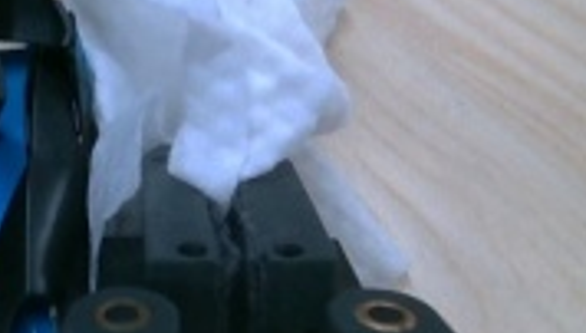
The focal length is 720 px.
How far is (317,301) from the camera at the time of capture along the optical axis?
0.237 feet

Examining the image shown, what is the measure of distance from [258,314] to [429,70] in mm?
72

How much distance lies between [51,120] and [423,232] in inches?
2.38

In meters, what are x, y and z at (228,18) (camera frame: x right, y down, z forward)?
(-0.009, -0.019, 0.094)

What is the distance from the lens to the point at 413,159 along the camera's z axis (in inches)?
4.84

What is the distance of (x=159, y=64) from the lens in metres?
0.092

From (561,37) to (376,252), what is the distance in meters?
0.053

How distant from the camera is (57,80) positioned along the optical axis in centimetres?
8.9

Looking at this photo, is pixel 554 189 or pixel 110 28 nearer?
pixel 110 28

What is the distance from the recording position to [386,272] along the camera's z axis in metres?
0.109

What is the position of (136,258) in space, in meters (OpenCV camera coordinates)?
(-0.017, 0.010, 0.075)

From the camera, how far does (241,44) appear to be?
0.299 feet

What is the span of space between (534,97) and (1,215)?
8.8cm

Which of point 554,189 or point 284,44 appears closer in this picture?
point 284,44

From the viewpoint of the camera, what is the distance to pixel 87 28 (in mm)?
98

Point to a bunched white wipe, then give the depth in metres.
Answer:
(225, 41), 0.091 metres

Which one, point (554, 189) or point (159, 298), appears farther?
point (554, 189)

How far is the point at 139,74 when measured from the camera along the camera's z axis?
3.62 inches
